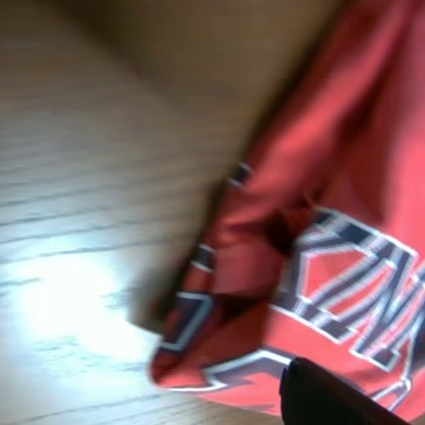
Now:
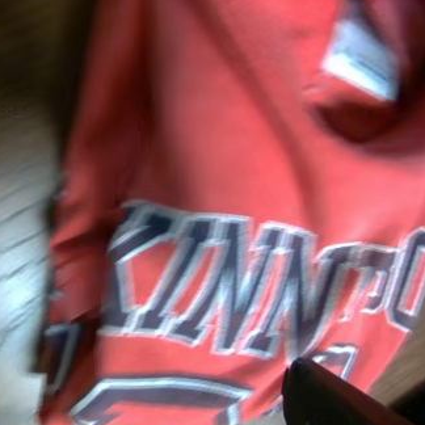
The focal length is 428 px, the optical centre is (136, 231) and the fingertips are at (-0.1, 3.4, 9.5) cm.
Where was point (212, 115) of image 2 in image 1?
out of view
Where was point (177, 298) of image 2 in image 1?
[340, 300]
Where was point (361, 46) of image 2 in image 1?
out of view
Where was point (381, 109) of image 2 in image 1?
out of view
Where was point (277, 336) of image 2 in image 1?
[396, 355]
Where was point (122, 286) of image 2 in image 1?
[300, 276]
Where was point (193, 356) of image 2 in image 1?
[333, 351]
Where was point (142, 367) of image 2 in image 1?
[292, 348]
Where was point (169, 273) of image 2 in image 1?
[342, 278]
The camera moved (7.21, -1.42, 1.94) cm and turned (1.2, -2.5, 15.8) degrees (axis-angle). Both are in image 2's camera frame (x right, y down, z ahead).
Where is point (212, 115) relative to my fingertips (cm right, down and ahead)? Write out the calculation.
Match in image 1: out of view, so can't triangulate
Depth by eye: about 13.2 cm
Right of the camera = (x - centre x) * depth / focal length = (212 - 136) * 13.2 / 428 = 2.3 cm
Down from the camera = (y - centre y) * depth / focal length = (115 - 231) * 13.2 / 428 = -3.6 cm
From the fingertips = (right, down, depth) - fingertips = (2.3, -3.6, 13.2) - (-0.1, 3.4, 9.5) = (2.4, -7.0, 3.7) cm
Between the fingers? no
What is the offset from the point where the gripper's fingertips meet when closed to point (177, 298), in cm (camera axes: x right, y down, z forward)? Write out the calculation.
Match in image 1: (340, 300)
Lens distortion: small
Corrected for the turn = (340, 300) rotated by (-1.2, 2.5, -15.8) degrees = (376, 248)
Shift in x = 376 - 177 = 199 px
Pixels from centre = 376 - 136 = 240 px
Depth = (focal length * move right - pixels from centre * move ahead) / shift = (428 * 7.21 - 240 * 1.94) / 199 = (3085.88 - 465.6) / 199 = 2620.28 / 199 = 13.2 cm
Right of the camera = (x - centre x) * depth / focal length = (177 - 136) * 13.2 / 428 = 1.3 cm
Down from the camera = (y - centre y) * depth / focal length = (298 - 231) * 13.2 / 428 = 2.1 cm
From the fingertips = (right, down, depth) - fingertips = (1.3, 2.1, 13.2) - (-0.1, 3.4, 9.5) = (1.4, -1.3, 3.7) cm
Between the fingers? no
